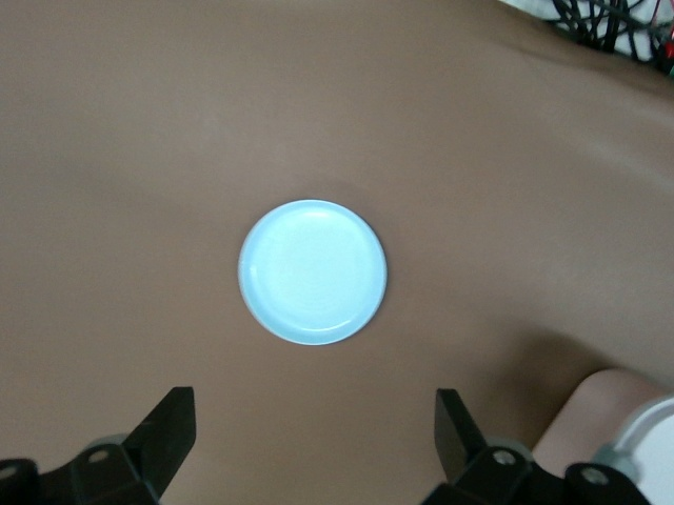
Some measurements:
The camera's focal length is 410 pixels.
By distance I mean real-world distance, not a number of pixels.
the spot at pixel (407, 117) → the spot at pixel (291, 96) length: 14.8 centimetres
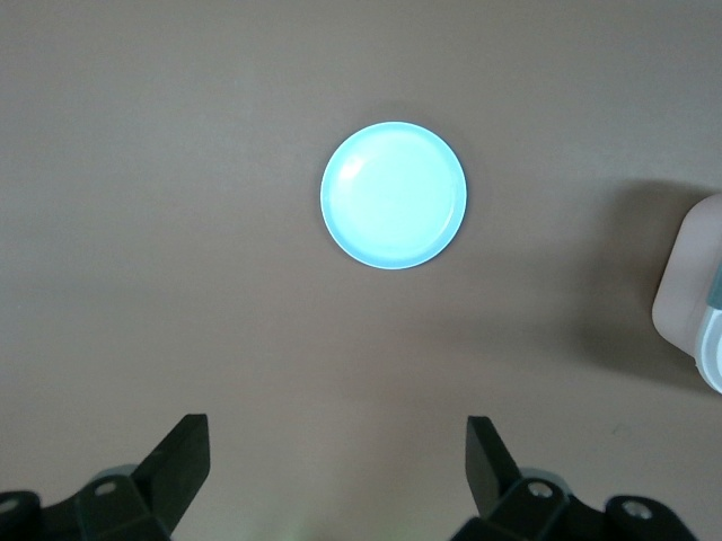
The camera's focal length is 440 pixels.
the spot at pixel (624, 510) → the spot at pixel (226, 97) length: 59.9 centimetres
